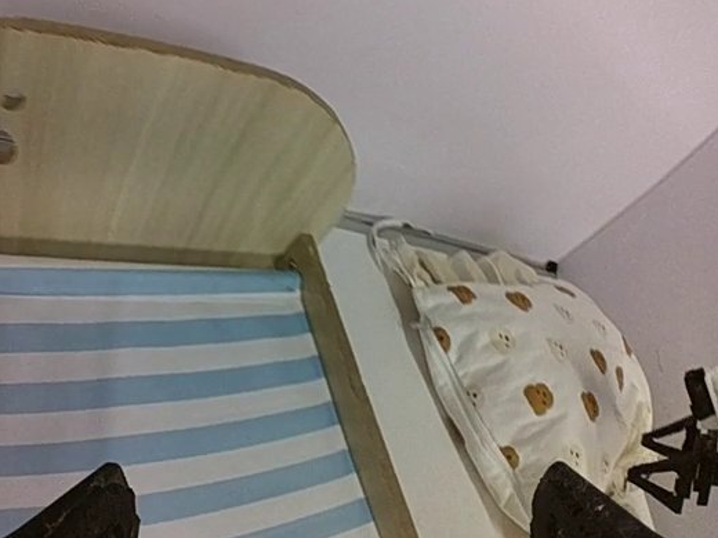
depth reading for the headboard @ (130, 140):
25 cm
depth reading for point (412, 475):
47 cm
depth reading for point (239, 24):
41 cm
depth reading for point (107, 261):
31 cm
